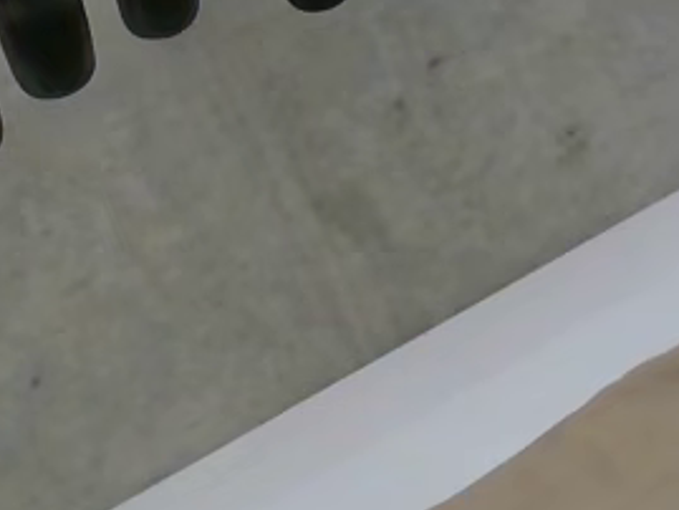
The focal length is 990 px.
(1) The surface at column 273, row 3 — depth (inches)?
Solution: About 26.5 inches.
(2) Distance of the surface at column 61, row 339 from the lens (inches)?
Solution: Approximately 25.1 inches.
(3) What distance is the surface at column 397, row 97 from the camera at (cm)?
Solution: Estimated at 69.9 centimetres.
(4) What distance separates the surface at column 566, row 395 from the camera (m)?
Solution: Maybe 0.527 metres.
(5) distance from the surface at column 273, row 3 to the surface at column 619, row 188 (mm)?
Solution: Best guess: 286 millimetres.
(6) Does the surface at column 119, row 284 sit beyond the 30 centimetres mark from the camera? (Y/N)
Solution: Y
